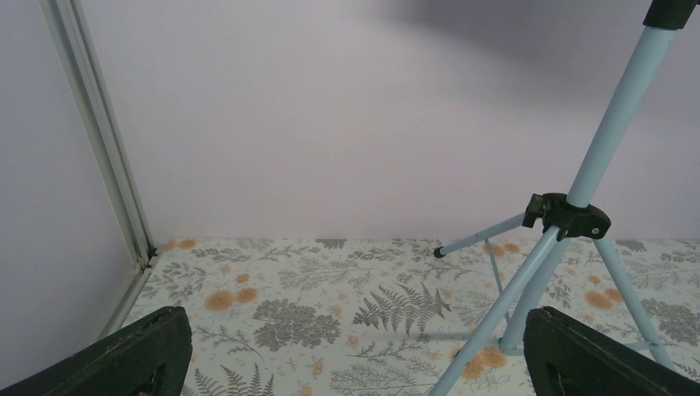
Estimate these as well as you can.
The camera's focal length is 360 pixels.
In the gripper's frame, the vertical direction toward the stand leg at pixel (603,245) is down.
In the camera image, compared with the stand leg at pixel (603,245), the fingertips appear lower.
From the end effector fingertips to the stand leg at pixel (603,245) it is 13.5 inches.
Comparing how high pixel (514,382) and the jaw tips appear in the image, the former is lower.
